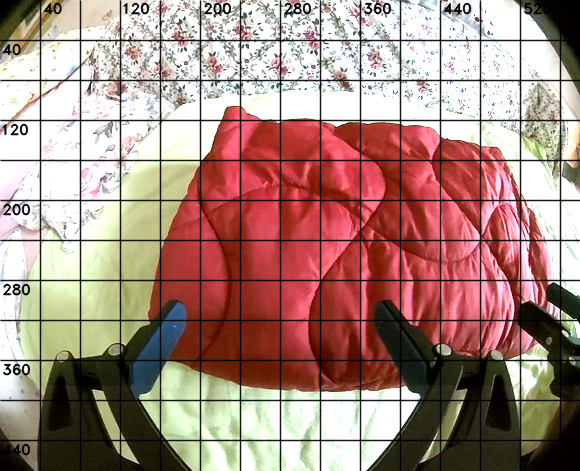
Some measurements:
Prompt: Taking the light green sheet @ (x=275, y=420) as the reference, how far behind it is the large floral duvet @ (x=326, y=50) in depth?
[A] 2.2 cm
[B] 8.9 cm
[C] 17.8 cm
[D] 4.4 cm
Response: C

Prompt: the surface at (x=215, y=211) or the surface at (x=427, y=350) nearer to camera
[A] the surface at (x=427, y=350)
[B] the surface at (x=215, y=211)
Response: A

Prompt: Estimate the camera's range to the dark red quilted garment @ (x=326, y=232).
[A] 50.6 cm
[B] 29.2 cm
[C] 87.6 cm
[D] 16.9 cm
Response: D

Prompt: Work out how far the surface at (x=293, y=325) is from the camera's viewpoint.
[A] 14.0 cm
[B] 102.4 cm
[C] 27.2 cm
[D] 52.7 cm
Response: A

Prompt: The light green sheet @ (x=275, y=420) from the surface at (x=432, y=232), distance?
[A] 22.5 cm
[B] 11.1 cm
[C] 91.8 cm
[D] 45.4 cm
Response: A

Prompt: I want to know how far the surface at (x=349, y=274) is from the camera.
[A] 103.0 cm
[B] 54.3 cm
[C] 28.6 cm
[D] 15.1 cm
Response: D

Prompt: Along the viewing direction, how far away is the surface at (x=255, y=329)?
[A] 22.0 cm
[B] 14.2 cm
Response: B

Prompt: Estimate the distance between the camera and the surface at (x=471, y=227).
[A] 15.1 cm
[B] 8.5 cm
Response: A

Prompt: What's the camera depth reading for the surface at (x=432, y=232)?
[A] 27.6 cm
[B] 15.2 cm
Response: B

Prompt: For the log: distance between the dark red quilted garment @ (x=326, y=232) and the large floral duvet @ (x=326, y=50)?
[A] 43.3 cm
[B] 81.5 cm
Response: A

